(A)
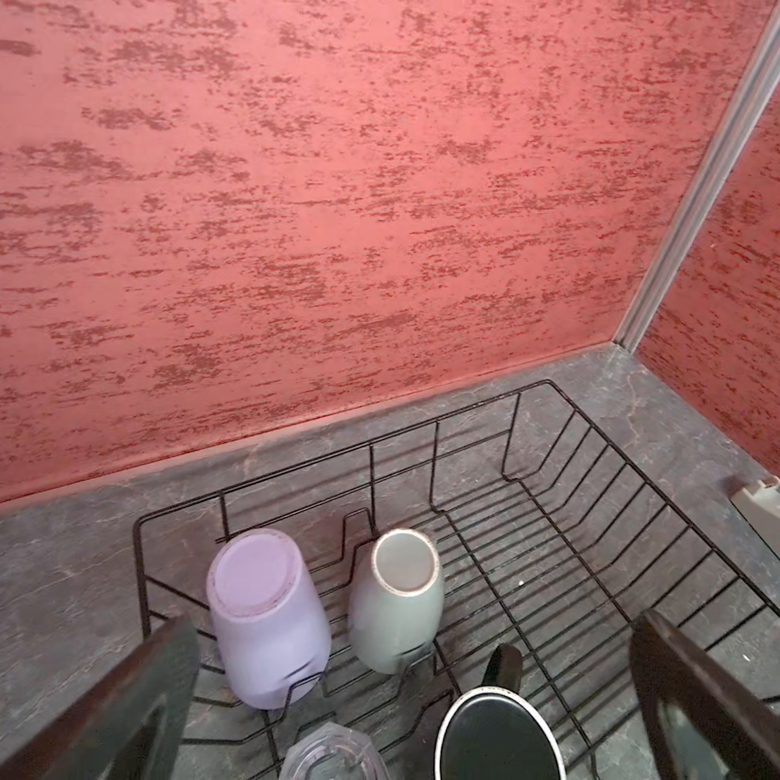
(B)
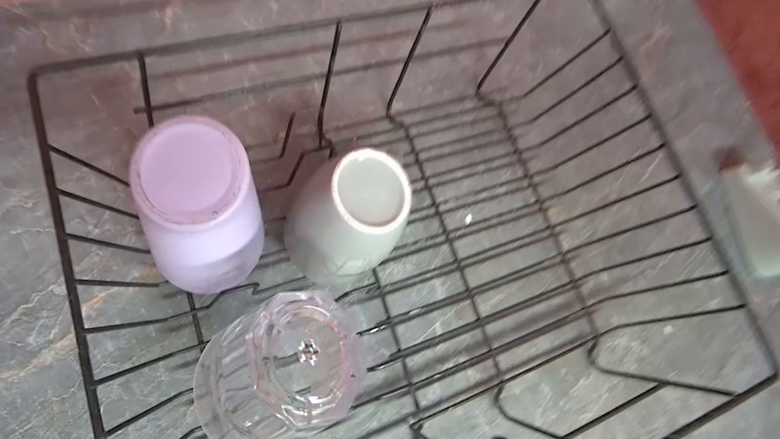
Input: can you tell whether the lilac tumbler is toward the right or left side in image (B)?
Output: Left.
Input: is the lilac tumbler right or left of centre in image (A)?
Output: Left.
